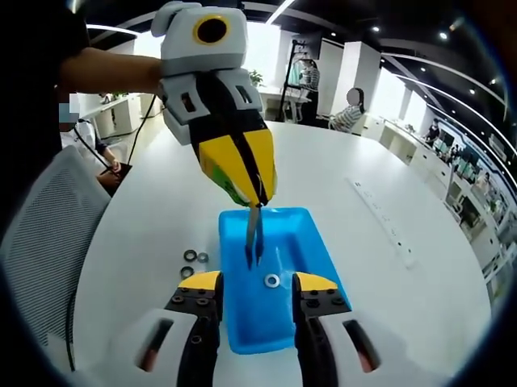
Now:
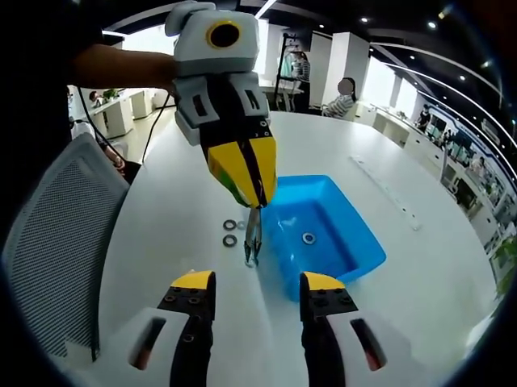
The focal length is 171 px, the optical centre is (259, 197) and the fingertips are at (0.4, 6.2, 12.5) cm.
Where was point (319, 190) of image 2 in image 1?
[296, 224]
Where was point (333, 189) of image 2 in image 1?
[309, 224]
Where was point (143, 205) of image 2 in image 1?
[127, 213]
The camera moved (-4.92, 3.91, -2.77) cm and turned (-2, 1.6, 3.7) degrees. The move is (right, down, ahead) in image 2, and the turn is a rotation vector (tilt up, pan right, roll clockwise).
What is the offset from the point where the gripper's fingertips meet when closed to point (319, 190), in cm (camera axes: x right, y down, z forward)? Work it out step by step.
Match in image 1: (296, 224)
Lens distortion: small
Corrected for the turn = (296, 224) rotated by (2, -1.6, -3.7) degrees = (292, 216)
Disparity in x = 292 − 319 = -27 px
Pixels from centre = 292 − 259 = 33 px
Depth = (focal length × move right − pixels from centre × move ahead) ÷ disparity = (171 × (-4.92) − 33 × (-2.77)) ÷ (-27) = (-841.32 − (-91.41)) ÷ (-27) = -749.91 ÷ (-27) = 27.8 cm
Right of the camera ≈ 10.2 cm
Down from the camera ≈ -1.1 cm
Offset = (right, down, depth) − fingertips = (10.2, -1.1, 27.8) − (0.4, 6.2, 12.5) = (9.8, -7.3, 15.3) cm
Between the fingers? no
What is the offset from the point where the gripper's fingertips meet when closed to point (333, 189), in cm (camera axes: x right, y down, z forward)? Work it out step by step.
Match in image 1: (309, 224)
Lens distortion: small
Corrected for the turn = (309, 224) rotated by (2, -1.6, -3.7) degrees = (305, 215)
Disparity in x = 305 − 333 = -28 px
Pixels from centre = 305 − 259 = 46 px
Depth = (focal length × move right − pixels from centre × move ahead) ÷ disparity = (171 × (-4.92) − 46 × (-2.77)) ÷ (-28) = (-841.32 − (-127.42)) ÷ (-28) = -713.9 ÷ (-28) = 25.5 cm
Right of the camera ≈ 11.8 cm
Down from the camera ≈ -1.2 cm
Offset = (right, down, depth) − fingertips = (11.8, -1.2, 25.5) − (0.4, 6.2, 12.5) = (11.4, -7.4, 13.0) cm
Between the fingers? no
